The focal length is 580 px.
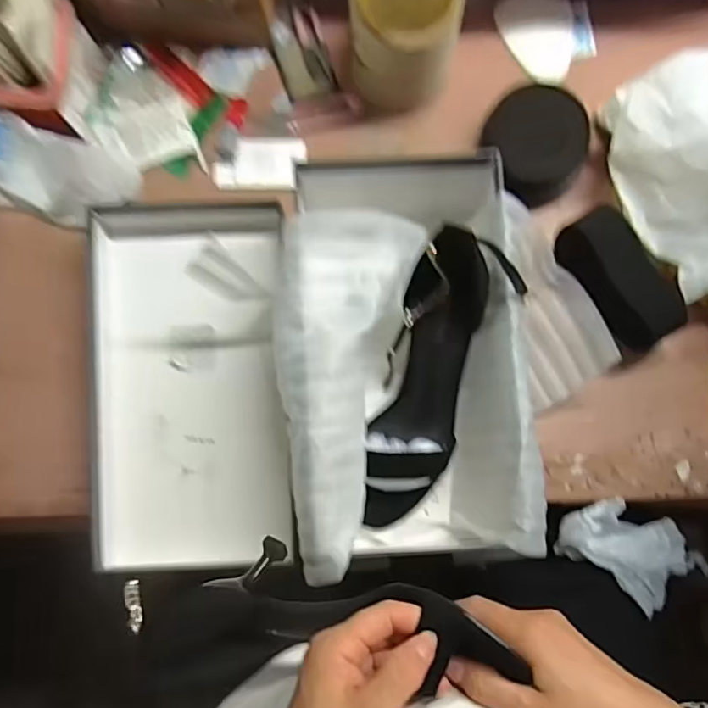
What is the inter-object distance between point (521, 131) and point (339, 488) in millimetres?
349

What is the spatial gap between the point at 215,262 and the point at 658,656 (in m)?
1.126

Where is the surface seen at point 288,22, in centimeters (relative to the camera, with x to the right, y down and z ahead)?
(-5.3, -27.8, 58.7)

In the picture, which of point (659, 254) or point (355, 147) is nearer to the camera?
point (659, 254)

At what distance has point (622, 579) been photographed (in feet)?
1.562

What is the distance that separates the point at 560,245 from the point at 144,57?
0.395m

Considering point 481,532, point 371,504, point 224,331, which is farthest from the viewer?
point 224,331

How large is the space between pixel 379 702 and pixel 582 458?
31.2 centimetres

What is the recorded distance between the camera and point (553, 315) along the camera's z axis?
0.488 m

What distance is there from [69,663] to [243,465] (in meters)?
0.929

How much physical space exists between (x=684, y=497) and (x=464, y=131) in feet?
1.244

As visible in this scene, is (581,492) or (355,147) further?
(355,147)

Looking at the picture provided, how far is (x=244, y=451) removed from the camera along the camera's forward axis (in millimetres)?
509

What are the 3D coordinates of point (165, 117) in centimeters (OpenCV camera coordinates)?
(-16.0, -19.3, 56.9)

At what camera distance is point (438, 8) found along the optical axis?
49.6 cm

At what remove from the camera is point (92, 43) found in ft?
1.882

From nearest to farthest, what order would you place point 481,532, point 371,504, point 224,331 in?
point 481,532
point 371,504
point 224,331

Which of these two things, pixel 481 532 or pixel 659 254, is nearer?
pixel 481 532

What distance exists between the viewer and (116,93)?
0.580m

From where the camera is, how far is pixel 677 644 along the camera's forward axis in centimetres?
98.8

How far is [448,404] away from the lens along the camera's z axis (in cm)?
47.6

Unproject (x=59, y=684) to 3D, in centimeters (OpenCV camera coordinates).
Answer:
(-59.5, 68.2, 109.0)

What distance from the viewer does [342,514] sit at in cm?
39.7
